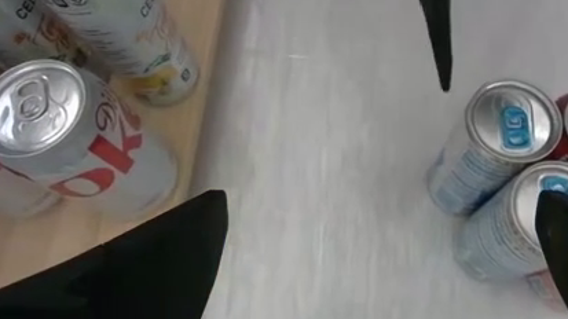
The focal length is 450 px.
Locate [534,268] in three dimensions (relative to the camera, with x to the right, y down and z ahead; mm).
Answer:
(148, 65, 251)

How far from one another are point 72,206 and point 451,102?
31.6 cm

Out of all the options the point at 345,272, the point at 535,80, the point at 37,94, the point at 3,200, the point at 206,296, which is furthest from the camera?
the point at 535,80

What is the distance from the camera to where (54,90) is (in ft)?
0.770

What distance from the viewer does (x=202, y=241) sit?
0.311 ft

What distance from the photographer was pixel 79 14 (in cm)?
25.3

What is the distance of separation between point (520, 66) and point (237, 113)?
26.5cm

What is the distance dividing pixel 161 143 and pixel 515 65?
1.033 ft

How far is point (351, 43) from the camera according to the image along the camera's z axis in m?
0.416

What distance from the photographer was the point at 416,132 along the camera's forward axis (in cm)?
37.8

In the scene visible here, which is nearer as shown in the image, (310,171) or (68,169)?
(68,169)

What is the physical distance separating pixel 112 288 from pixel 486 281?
1.072 feet

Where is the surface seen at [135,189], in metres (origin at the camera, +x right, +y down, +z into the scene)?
(-0.091, 0.018, 0.292)

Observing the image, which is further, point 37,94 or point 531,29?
point 531,29

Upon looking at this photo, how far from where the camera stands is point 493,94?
243mm

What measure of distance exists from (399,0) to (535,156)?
25.7 centimetres

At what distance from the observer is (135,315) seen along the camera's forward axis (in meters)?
0.073

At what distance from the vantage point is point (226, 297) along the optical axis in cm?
35.4

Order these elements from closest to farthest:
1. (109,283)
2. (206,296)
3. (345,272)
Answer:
(109,283), (206,296), (345,272)

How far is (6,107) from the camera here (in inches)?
9.22

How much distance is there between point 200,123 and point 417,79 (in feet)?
0.642

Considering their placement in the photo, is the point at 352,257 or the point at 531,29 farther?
the point at 531,29

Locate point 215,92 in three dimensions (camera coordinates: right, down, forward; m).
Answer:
(-0.062, -0.062, 0.416)
